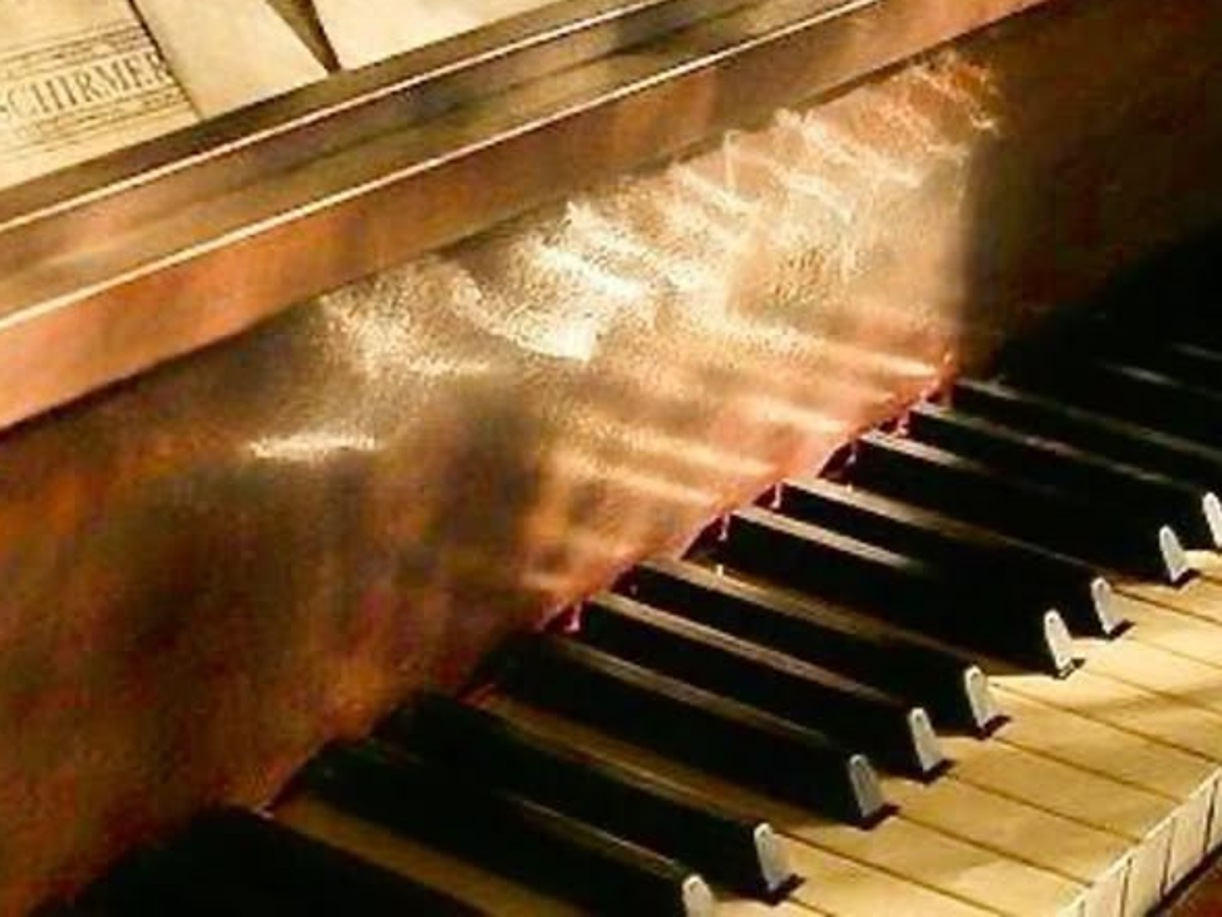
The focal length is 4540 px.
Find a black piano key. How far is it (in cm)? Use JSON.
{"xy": [599, 795], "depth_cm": 91.2}
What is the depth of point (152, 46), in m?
0.897
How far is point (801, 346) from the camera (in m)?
1.066
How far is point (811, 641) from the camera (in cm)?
98.0
